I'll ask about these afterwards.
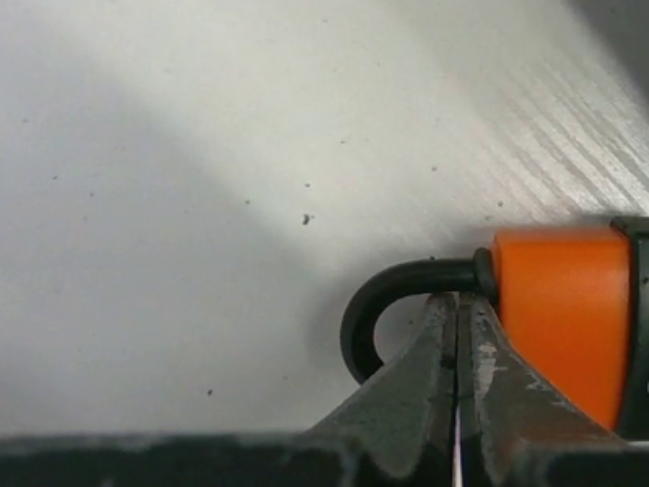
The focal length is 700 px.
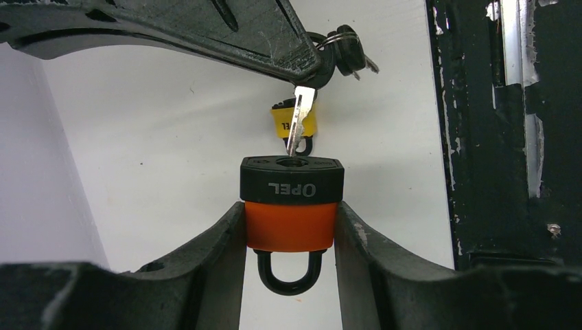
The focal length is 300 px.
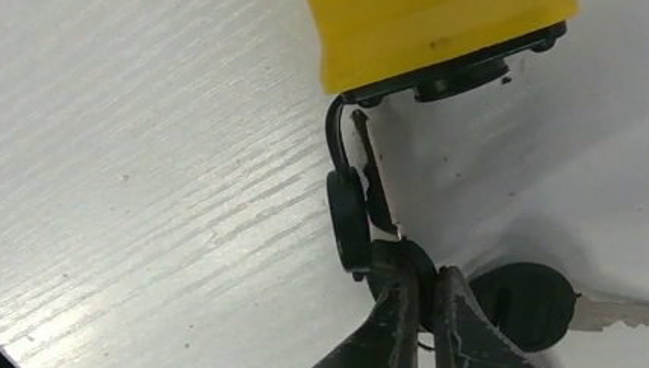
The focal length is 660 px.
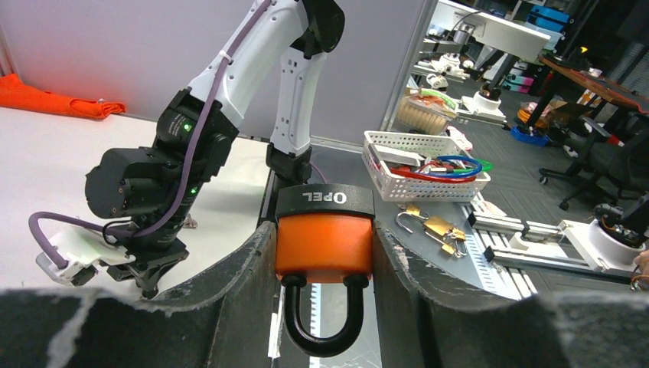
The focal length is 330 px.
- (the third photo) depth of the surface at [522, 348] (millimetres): 159
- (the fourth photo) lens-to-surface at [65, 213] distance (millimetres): 581
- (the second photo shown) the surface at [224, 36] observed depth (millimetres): 114
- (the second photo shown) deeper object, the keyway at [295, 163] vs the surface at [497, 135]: surface at [497, 135]
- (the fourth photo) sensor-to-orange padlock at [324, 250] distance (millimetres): 136
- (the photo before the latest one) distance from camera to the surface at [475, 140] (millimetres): 148
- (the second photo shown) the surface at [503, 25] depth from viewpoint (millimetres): 238
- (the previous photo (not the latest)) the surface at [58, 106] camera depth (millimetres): 158
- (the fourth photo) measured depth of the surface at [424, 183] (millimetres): 801
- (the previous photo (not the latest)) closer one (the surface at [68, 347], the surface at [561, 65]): surface at [561, 65]
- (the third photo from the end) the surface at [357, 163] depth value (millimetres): 329
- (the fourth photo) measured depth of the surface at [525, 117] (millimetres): 3864
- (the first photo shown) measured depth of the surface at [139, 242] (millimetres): 158
